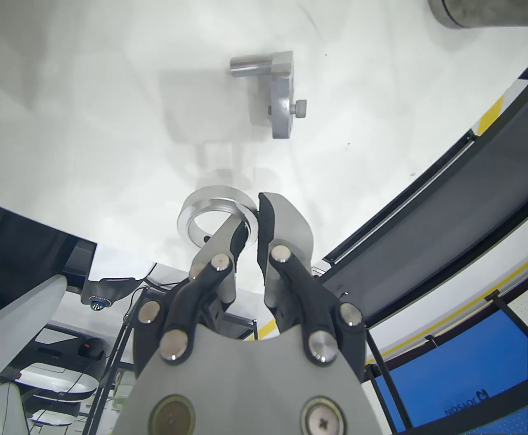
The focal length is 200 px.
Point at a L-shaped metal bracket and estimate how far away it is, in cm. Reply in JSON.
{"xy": [279, 96], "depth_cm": 10.0}
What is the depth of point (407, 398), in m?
1.65
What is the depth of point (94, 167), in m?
0.14
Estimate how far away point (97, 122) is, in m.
0.12
